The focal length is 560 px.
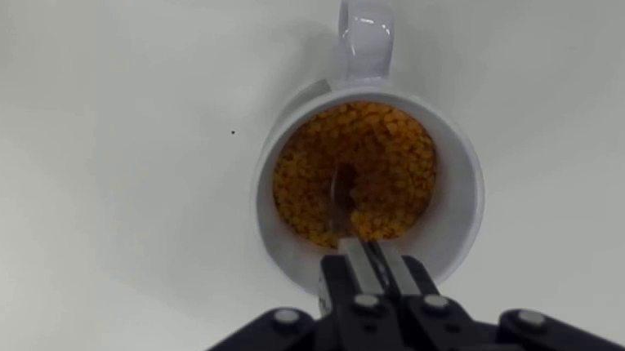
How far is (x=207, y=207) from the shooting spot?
0.321 m

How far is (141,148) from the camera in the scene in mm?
312

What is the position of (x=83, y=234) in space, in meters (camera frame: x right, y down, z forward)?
(-0.138, 0.036, 0.323)

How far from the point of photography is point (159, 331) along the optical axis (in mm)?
340

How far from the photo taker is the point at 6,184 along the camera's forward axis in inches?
12.38

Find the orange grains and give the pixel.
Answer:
(396, 152)

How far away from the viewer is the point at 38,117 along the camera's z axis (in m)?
0.306

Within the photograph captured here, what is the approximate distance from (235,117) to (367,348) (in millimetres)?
223

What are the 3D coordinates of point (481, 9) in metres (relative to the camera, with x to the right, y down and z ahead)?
(0.084, -0.084, 0.299)

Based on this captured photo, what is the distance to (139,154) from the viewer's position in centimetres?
31.2

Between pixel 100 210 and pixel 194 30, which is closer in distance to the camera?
pixel 194 30

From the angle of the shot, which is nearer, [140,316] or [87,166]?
[87,166]

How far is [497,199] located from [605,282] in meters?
0.081

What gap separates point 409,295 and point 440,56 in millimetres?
198

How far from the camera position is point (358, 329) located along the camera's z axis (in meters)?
0.109

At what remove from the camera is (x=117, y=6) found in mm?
293

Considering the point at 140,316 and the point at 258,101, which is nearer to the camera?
the point at 258,101

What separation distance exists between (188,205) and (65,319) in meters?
0.112
